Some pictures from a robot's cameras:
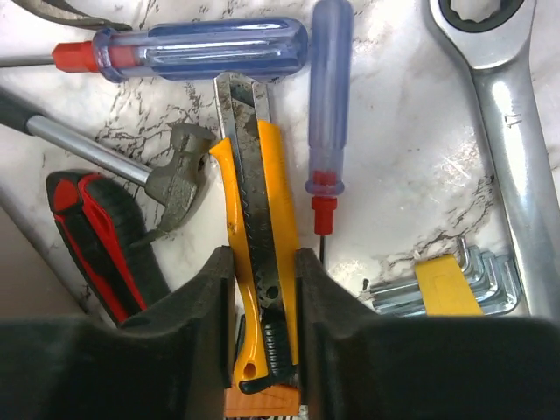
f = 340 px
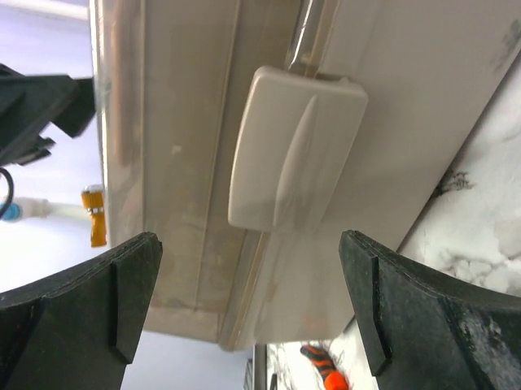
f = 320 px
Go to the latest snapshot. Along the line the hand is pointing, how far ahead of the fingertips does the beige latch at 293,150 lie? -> The approach-axis offset between the TCP and the beige latch at 293,150 is 37 millimeters.
